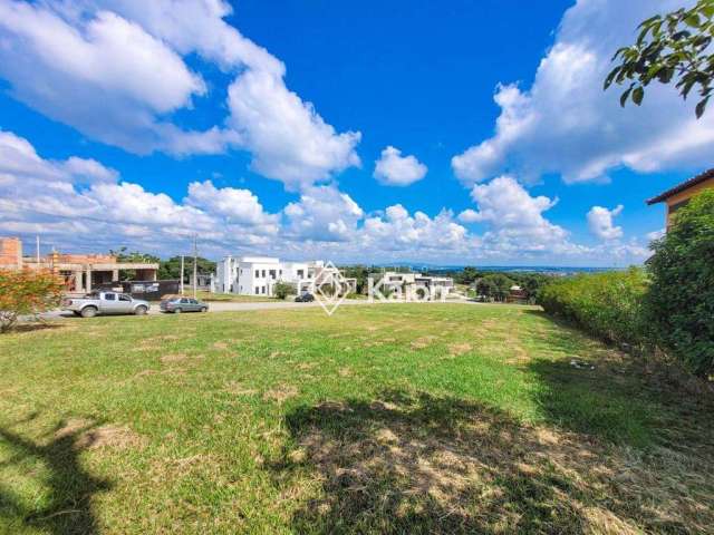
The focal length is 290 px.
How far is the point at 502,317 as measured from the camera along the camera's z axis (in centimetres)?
1922

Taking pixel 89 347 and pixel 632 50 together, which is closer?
pixel 632 50

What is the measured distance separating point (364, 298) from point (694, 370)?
4168cm

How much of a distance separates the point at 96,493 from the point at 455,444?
3.59 metres

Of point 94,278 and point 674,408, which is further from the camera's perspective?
point 94,278

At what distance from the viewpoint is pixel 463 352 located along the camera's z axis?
8180 millimetres

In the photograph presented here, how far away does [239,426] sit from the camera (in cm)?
380

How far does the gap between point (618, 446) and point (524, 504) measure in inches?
75.4

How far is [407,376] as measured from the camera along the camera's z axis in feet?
19.4

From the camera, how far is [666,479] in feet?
9.31

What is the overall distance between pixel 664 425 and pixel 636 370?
3921 millimetres

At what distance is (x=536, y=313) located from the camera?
2288 centimetres

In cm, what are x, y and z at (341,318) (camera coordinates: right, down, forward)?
(-89, 301, 1725)

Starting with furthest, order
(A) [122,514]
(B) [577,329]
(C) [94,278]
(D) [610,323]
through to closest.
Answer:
(C) [94,278]
(B) [577,329]
(D) [610,323]
(A) [122,514]

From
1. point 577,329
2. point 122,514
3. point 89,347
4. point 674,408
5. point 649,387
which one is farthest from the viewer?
point 577,329

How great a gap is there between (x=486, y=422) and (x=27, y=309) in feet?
48.1

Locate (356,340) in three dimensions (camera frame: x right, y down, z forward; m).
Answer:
(-0.02, 2.46, 9.79)

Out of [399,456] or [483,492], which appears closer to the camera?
[483,492]

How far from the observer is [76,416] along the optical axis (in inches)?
157

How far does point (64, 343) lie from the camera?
8391mm

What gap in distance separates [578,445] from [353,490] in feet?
9.22

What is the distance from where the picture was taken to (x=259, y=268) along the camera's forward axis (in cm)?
5359

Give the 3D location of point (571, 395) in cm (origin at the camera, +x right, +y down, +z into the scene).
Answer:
(378, 225, 512)
